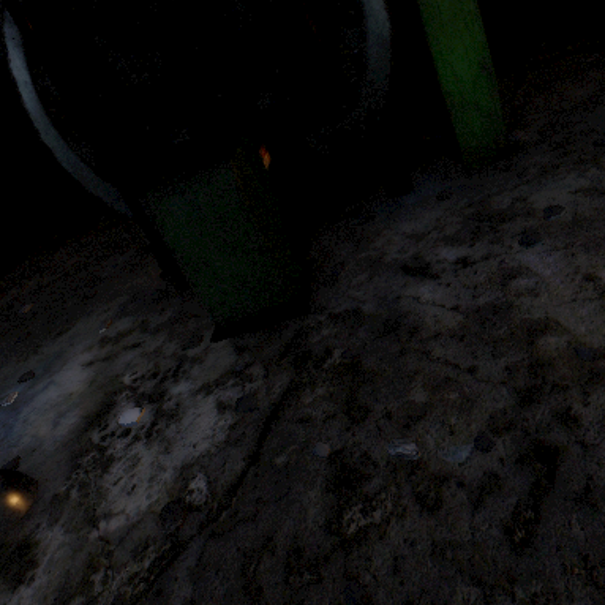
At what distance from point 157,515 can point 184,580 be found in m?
0.48

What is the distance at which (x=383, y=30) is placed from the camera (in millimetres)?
4126

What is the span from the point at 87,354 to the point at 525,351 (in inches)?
154

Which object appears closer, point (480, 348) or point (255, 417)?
point (480, 348)

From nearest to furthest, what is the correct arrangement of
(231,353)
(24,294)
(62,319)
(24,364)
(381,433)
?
(381,433), (231,353), (24,364), (62,319), (24,294)

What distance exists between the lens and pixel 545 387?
262 centimetres

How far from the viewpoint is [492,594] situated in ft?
6.69

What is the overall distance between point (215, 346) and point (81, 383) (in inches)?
53.6

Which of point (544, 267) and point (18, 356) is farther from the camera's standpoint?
point (18, 356)

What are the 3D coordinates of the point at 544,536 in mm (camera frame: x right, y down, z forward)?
(930, 884, 2115)

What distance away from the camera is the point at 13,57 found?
443cm

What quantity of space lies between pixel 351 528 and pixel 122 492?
1549 mm

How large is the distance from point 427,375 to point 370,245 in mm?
1719

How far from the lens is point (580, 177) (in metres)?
3.97

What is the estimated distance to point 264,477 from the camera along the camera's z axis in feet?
9.50

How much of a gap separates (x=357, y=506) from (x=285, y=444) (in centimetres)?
62

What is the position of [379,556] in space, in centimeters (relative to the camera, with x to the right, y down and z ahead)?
(32, 105, 231)

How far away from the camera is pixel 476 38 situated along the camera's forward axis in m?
4.14

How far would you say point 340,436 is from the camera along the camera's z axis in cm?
290

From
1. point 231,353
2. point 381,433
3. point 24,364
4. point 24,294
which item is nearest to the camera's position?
point 381,433

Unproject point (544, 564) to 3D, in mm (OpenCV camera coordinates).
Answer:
(891, 951, 2042)

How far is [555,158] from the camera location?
4.36 metres

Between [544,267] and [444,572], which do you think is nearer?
[444,572]
